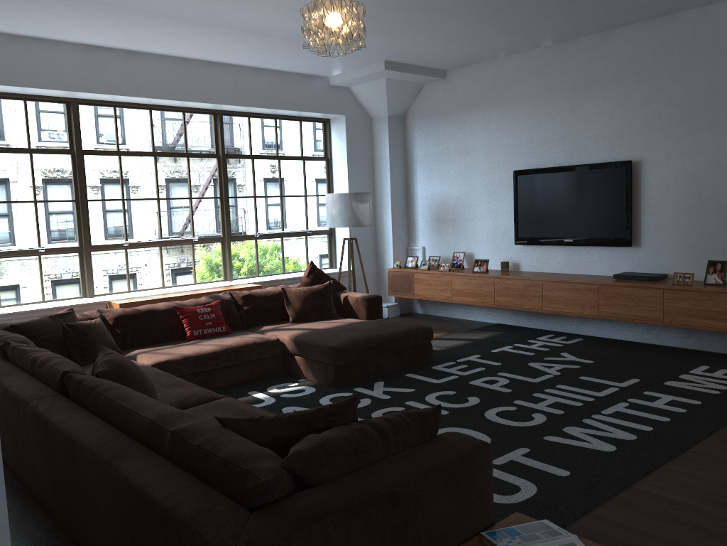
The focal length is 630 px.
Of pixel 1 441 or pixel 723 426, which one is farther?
pixel 723 426

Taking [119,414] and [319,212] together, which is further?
[319,212]

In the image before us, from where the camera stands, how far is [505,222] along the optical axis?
7114 mm

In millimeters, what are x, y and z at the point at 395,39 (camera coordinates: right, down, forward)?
(303, -2239, 6044)

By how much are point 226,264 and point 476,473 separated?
5.51 meters

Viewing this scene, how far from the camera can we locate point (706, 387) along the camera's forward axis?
4528 mm

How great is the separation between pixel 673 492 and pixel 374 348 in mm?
2586

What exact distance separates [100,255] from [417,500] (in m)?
5.28

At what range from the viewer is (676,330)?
5817mm

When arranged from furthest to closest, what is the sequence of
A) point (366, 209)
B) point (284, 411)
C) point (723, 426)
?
point (366, 209) → point (284, 411) → point (723, 426)

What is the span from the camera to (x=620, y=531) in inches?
104

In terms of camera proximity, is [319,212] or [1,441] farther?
[319,212]

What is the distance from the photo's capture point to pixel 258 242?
7546mm

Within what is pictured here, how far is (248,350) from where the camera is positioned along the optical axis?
16.8 ft

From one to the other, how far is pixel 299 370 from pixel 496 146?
3555 millimetres

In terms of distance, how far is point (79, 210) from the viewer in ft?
20.1

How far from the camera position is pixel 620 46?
234 inches

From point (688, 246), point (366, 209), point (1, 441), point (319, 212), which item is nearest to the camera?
point (1, 441)

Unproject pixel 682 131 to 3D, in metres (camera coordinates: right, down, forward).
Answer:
(2.84, -1.26, 5.61)

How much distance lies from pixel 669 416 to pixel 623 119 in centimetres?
316

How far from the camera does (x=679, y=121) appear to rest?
5.62m

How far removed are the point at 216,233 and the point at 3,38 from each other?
9.00ft

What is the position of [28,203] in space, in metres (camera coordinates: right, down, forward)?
(-3.11, -0.64, 5.84)
